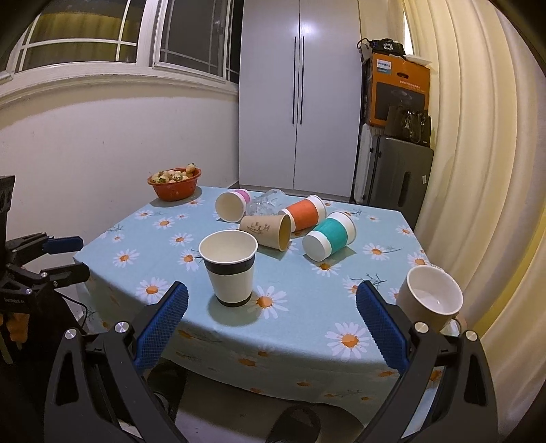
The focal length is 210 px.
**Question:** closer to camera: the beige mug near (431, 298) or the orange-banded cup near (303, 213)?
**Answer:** the beige mug

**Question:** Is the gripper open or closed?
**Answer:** It's open.

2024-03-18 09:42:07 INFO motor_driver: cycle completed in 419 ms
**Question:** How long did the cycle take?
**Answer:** 419 ms

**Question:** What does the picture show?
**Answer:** A robot gripper faces a table with a blue daisy tablecloth, on which several paper cups and a basket sit, with a tall cabinet and curtains behind.

